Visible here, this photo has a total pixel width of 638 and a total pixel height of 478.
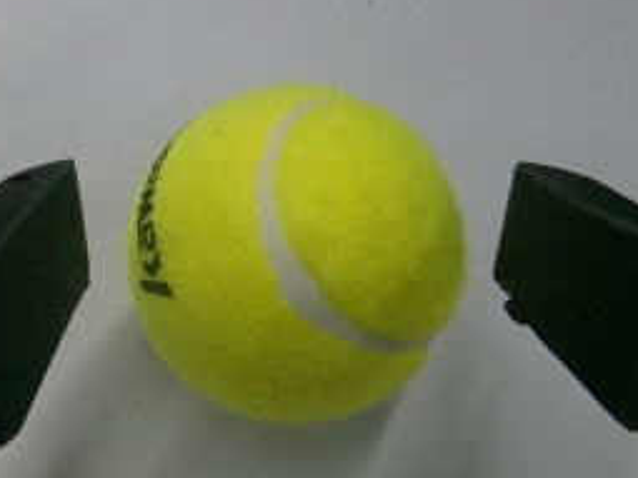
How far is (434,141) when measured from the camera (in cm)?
18.4

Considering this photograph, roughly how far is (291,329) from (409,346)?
2.2 centimetres

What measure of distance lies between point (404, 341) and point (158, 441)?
0.212 feet

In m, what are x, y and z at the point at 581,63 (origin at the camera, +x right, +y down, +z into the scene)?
(0.100, -0.067, 0.221)

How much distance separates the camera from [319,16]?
0.199 m

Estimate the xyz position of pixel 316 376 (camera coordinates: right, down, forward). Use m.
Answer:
(-0.001, 0.022, 0.087)

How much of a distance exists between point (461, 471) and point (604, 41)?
18.3cm

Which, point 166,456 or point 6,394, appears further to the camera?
point 166,456

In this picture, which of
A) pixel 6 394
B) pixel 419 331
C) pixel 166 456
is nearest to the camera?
pixel 6 394

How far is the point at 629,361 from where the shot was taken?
0.080m

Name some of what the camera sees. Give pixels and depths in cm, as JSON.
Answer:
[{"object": "tennis ball", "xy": [298, 251], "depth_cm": 8.2}]

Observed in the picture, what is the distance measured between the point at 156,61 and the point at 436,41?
0.341ft

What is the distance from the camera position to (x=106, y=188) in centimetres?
14.5

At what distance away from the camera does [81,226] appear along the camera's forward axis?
0.097 metres

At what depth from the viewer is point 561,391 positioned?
15.3cm

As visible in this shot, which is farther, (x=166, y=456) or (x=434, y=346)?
(x=434, y=346)

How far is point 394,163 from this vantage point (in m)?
0.092

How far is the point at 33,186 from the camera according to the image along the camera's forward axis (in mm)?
86
